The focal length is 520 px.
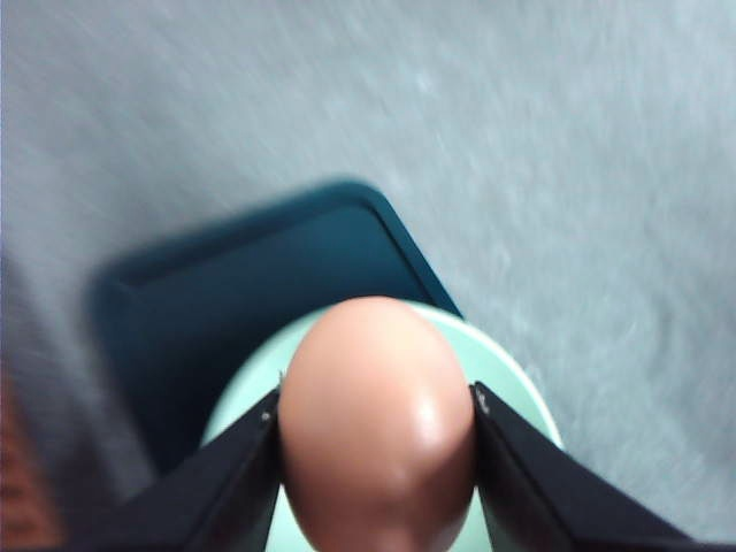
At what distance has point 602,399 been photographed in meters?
0.294

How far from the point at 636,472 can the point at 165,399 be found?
24.3 centimetres

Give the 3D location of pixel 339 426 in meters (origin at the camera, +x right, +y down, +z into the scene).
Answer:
(-0.008, 0.029, 0.099)

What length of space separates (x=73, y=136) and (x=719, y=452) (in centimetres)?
40.1

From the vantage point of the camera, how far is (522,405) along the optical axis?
0.217 m

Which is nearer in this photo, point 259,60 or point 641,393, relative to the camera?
point 641,393

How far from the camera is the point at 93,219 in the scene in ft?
0.881

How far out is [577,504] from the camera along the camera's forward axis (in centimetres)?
7.8

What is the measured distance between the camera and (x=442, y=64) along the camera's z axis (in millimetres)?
378

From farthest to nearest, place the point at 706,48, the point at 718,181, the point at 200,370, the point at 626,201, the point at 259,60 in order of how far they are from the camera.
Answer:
the point at 706,48 → the point at 718,181 → the point at 626,201 → the point at 259,60 → the point at 200,370

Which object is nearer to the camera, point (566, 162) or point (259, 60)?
point (259, 60)

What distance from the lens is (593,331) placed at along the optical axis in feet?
1.023

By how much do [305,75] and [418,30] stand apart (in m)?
0.102

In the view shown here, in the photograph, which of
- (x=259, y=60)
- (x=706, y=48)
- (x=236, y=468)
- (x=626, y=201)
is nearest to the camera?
(x=236, y=468)

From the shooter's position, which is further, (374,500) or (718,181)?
(718,181)

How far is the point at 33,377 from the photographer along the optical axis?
0.748 ft

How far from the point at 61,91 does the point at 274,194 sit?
0.133 m

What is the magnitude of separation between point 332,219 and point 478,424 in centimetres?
20.6

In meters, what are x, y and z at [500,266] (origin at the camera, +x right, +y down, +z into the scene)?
(0.071, -0.005, 0.316)

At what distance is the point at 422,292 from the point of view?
0.292 meters

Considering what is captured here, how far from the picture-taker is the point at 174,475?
87mm

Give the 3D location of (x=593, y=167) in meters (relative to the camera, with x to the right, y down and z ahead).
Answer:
(0.149, -0.076, 0.370)

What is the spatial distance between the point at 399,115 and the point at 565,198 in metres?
0.124
